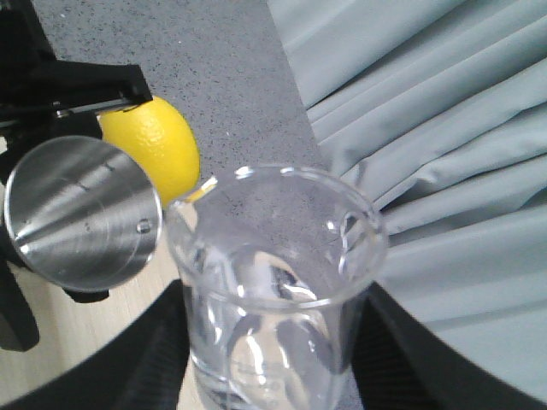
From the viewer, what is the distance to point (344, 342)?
0.355ft

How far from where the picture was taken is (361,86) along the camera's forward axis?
59.1 centimetres

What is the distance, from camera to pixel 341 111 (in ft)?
1.957

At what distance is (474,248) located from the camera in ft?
1.653

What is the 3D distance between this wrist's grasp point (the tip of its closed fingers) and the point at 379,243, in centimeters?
4.2

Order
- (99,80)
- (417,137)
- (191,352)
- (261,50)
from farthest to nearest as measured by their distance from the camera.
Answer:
(261,50) → (417,137) → (99,80) → (191,352)

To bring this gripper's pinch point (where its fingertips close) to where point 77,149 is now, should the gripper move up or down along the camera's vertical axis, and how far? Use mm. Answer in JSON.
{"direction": "up", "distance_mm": 45}

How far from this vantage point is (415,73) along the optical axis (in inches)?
20.67

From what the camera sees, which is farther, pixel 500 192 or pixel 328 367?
pixel 500 192

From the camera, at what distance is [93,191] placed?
0.135 m

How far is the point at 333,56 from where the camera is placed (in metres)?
0.600

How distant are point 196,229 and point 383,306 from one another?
7.3 centimetres

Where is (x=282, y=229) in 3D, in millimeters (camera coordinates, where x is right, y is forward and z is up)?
(2, 157, -13)

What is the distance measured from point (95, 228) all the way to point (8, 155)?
0.043 meters

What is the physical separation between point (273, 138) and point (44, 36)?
397 mm

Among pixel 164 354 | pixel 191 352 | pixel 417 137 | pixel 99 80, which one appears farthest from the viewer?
pixel 417 137

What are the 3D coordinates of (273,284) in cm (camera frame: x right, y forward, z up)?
(-0.1, 15.2, -3.2)

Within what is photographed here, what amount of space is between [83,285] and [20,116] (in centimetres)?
6.6

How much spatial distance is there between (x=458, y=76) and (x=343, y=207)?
435 mm

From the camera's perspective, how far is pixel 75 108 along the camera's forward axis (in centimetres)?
17.5

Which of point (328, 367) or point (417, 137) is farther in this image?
point (417, 137)

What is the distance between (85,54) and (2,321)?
0.282 metres

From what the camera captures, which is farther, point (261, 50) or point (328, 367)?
point (261, 50)

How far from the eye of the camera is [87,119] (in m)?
0.159

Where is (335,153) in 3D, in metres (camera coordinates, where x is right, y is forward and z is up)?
(0.085, 0.605, 0.062)

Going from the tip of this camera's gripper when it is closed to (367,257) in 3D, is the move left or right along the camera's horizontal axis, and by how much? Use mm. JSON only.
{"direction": "right", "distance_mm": 27}

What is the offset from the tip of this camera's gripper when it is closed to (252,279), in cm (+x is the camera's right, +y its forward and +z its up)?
(-0.9, 3.4, 0.2)
